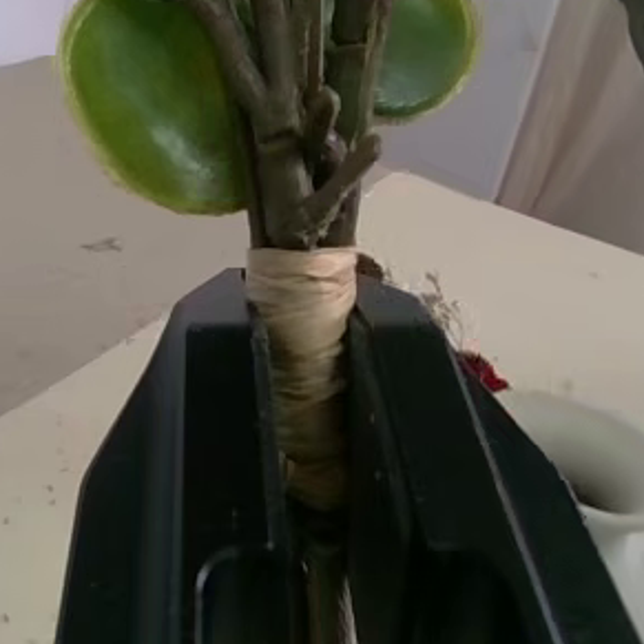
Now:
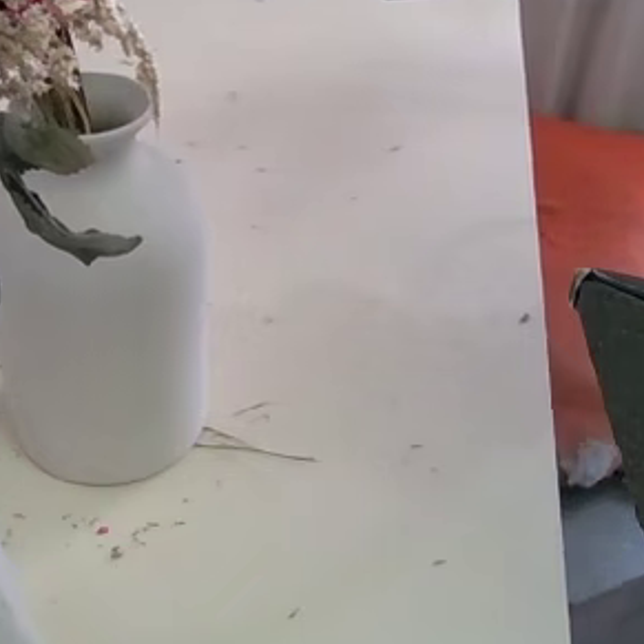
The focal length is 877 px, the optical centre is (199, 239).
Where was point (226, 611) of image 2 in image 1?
out of view
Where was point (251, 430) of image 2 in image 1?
out of view
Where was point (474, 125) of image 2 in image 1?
out of view
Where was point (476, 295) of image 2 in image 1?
out of view
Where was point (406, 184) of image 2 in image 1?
out of view
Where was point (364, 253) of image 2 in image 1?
out of view
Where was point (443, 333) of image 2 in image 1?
out of view
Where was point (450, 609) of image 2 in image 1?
out of view
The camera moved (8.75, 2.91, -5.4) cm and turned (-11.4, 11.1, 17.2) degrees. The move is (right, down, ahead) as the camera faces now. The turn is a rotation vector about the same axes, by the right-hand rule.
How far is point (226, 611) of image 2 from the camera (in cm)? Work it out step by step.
Match in image 1: out of view, so can't triangulate
Depth ≈ 28.6 cm
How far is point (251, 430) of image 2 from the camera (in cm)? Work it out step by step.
Match in image 1: out of view, so can't triangulate
Depth ≈ 35.0 cm
